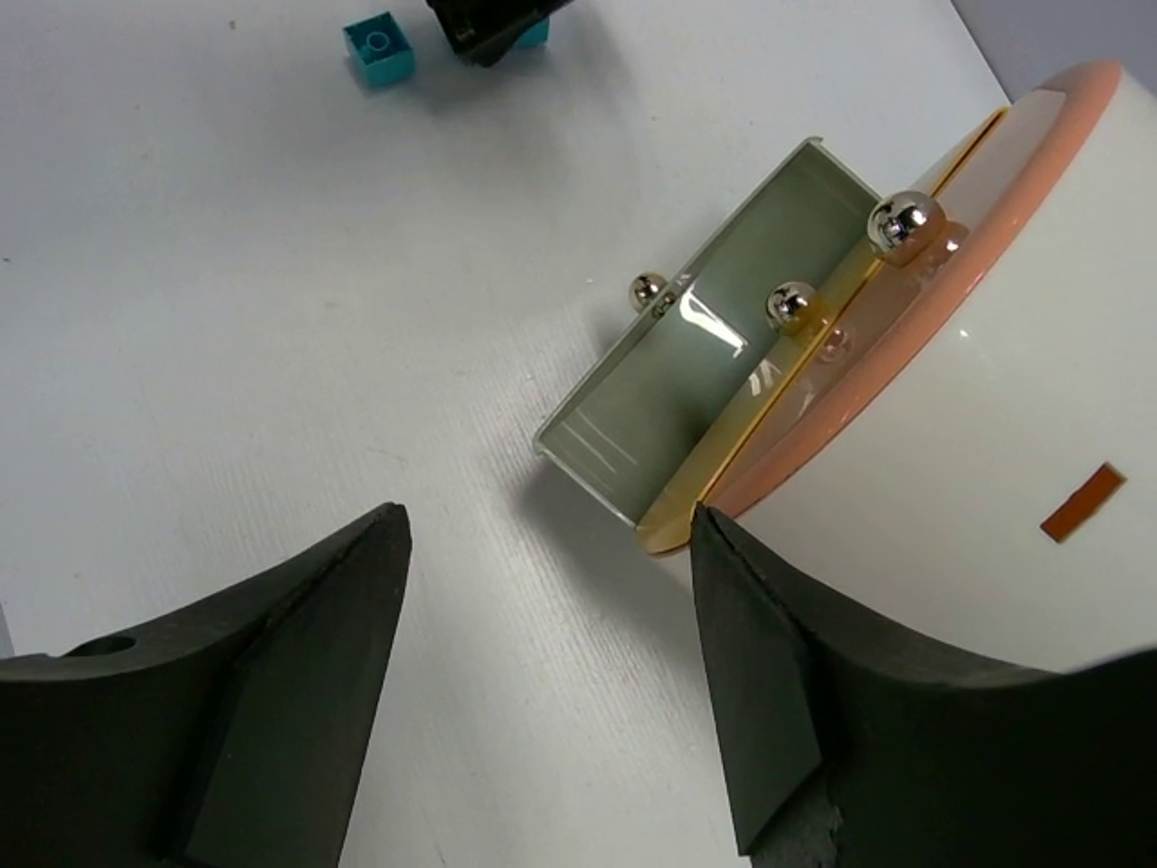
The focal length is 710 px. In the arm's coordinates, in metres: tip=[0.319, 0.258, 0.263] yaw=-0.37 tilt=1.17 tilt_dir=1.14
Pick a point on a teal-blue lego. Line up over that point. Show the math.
Teal-blue lego: pixel (375, 40)
Spot straight below the gripper: (500, 596)
Error right in the picture ≈ -0.093 m
Error up in the picture ≈ 0.330 m
Picture right, in the arm's axes = (cos(yaw), sin(yaw)) = (cos(-0.37), sin(-0.37)) = (0.932, -0.362)
Picture up, in the arm's axes = (-sin(yaw), cos(yaw)) = (0.362, 0.932)
Move = error right × picture right + error up × picture up = -0.093 × (0.932, -0.362) + 0.330 × (0.362, 0.932) = (0.033, 0.341) m
New position = tip + move = (0.319, 0.258) + (0.033, 0.341) = (0.352, 0.599) m
Distance to move = √(0.033² + 0.341²) = 0.343 m
Lined up before the move (within 0.02 m)? 0.343 ≥ 0.02, so no
